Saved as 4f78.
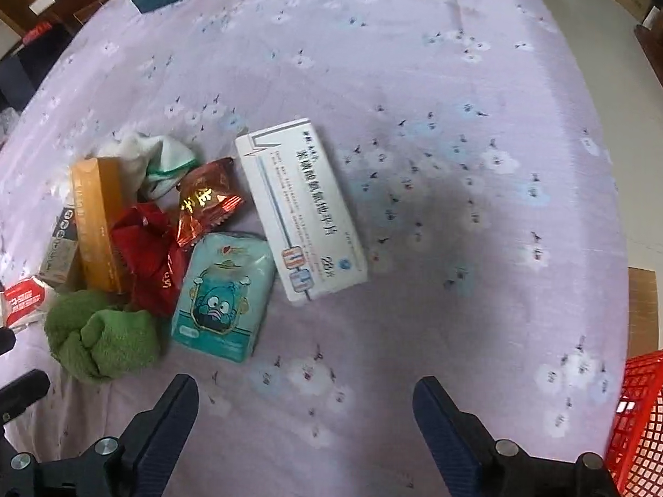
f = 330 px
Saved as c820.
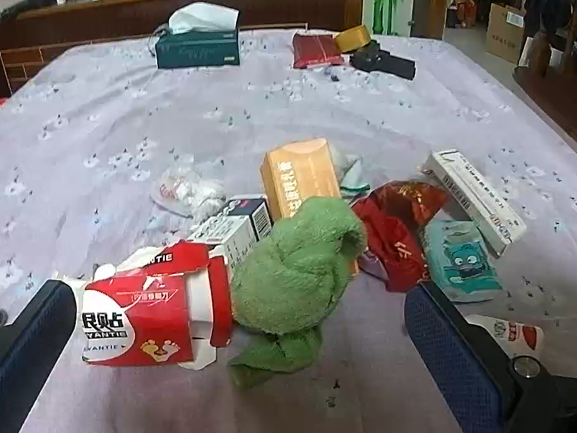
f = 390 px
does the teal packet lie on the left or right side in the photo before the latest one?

Left.

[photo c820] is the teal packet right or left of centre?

Right.

